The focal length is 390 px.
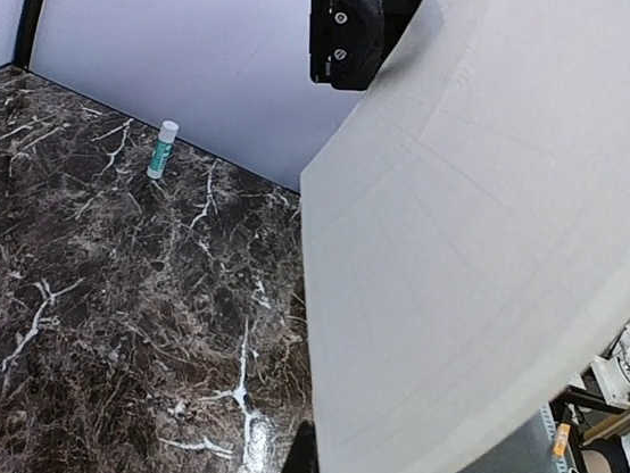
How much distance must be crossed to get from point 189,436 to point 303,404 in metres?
0.14

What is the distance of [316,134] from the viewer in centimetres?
71.7

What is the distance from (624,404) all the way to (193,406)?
3.418 feet

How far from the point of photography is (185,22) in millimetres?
588

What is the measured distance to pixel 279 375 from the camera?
41.6 centimetres

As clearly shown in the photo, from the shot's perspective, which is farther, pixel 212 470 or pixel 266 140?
pixel 266 140

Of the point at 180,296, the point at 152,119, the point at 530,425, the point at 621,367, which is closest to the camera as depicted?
the point at 180,296

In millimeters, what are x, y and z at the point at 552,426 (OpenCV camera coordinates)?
(448, 362, 585)

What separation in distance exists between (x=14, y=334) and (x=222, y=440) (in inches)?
8.75

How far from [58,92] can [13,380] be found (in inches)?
20.63

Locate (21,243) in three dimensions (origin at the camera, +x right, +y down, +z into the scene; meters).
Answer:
(-0.324, 0.010, 0.347)

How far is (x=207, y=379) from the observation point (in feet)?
1.21

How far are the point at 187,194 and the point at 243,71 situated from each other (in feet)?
0.85

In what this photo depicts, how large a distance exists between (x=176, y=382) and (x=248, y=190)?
1.207ft

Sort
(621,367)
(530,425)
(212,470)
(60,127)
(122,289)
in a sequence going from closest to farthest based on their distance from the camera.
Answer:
(212,470), (122,289), (60,127), (530,425), (621,367)

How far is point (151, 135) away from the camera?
61.2cm

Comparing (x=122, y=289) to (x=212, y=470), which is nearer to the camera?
(x=212, y=470)

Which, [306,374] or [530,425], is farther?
[530,425]

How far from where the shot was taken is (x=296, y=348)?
45.8 centimetres

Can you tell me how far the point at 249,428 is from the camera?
13.84 inches

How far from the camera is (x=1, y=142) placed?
0.41m

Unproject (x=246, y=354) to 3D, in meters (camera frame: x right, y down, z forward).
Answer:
(-0.076, 0.131, 0.416)

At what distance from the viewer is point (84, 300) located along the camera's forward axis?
0.35 m
